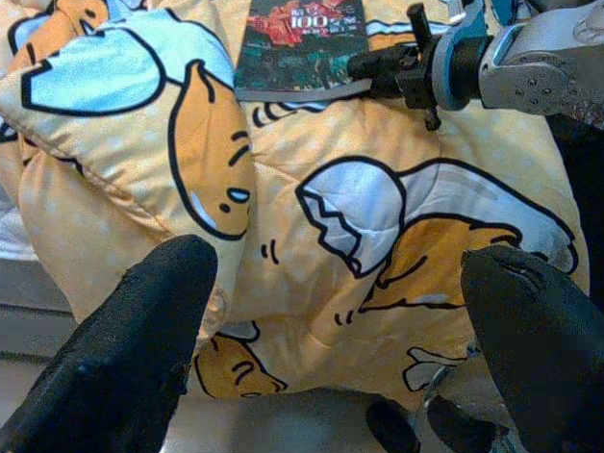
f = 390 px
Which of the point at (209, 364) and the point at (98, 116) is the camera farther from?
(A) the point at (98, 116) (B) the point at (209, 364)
(B) the point at (209, 364)
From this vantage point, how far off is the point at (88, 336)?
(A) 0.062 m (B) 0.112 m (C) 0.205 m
(A) 0.062 m
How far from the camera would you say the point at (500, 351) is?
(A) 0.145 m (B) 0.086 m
(B) 0.086 m
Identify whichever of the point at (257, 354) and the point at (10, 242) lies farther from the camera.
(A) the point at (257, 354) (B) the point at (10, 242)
(A) the point at (257, 354)
